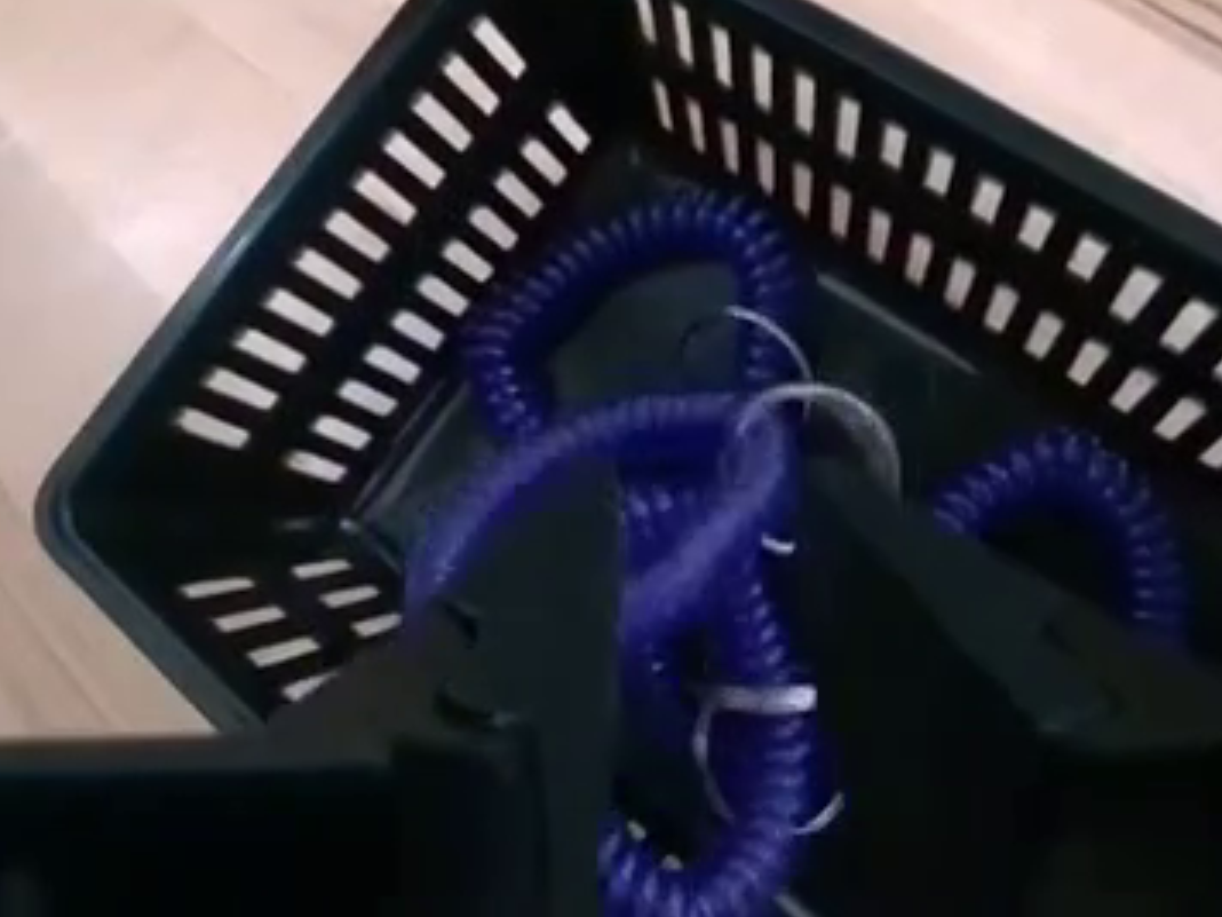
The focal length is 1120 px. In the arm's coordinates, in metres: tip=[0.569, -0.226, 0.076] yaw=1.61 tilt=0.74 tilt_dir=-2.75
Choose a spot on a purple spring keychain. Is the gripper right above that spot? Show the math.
Purple spring keychain: at (650, 564)
Going straight down, the gripper lands at: (779, 544)
Offset right in the image ~ -0.017 m
Offset up in the image ~ -0.002 m
Image right, in the arm's axes = (cos(yaw), sin(yaw)) = (cos(1.61), sin(1.61)) = (-0.039, 0.999)
Image up, in the arm's axes = (-sin(yaw), cos(yaw)) = (-0.999, -0.039)
Move = offset right * image right + offset up * image up = -0.017 * (-0.039, 0.999) + (-0.002) * (-0.999, -0.039) = (0.003, -0.017) m
Target = tip + move = (0.569, -0.226) + (0.003, -0.017) = (0.572, -0.243) m
Length of the move = sqrt(0.003**2 + (-0.017)**2) = 0.017 m
Lined up (within 0.02 m)? 0.017 < 0.02, so yes
